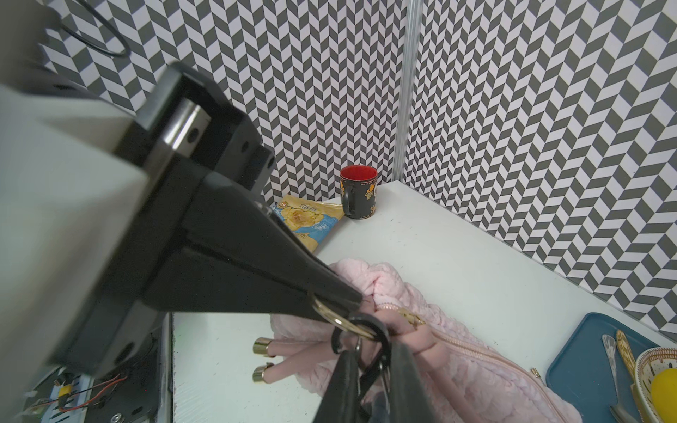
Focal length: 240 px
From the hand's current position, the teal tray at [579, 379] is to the right.
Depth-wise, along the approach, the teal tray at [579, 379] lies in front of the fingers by 5.8 inches.
